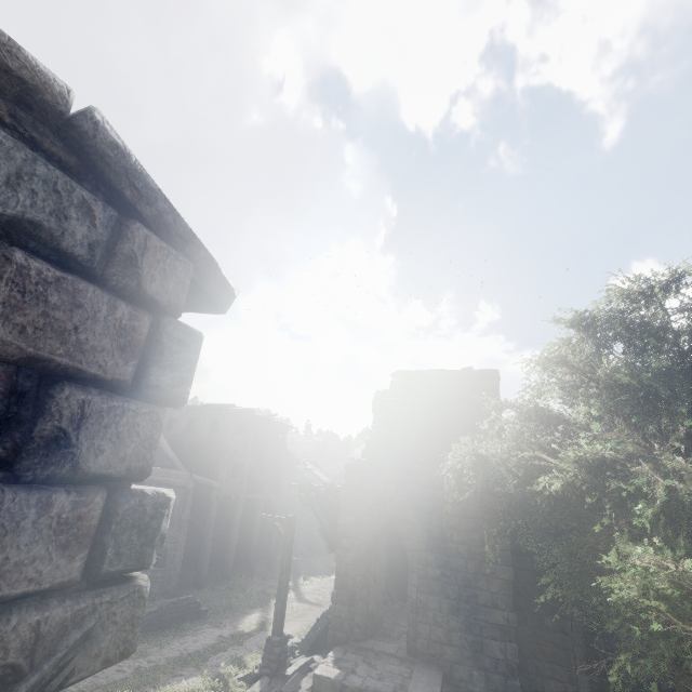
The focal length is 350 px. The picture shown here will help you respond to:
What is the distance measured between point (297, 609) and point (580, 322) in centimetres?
1910

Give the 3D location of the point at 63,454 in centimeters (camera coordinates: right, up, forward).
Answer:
(-115, -44, 141)

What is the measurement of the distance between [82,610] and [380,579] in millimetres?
14343

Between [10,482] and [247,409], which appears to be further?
[247,409]

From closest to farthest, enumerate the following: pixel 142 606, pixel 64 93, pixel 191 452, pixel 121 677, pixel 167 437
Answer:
pixel 64 93 → pixel 142 606 → pixel 121 677 → pixel 191 452 → pixel 167 437

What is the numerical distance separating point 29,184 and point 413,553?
45.5 ft

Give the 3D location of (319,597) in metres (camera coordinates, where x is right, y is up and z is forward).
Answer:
(-1.57, -14.91, 20.52)

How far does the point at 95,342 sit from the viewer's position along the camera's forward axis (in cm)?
156

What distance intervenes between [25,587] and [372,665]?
1311 cm

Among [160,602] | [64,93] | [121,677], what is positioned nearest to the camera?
[64,93]

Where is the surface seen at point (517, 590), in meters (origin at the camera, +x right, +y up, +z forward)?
(5.85, -8.36, 11.81)

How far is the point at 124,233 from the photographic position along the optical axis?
68.4 inches

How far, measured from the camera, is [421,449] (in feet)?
43.9

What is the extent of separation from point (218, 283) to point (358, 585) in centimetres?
1354

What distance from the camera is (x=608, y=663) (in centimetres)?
1273

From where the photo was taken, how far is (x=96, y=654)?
1502 millimetres

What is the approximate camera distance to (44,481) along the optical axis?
138 centimetres

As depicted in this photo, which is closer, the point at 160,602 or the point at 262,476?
the point at 160,602

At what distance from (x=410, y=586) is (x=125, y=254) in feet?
45.6

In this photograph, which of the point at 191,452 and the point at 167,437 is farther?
the point at 167,437

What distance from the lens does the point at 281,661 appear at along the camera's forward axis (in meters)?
11.1

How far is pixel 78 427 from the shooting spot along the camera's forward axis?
4.82 ft

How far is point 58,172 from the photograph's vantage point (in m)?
1.48
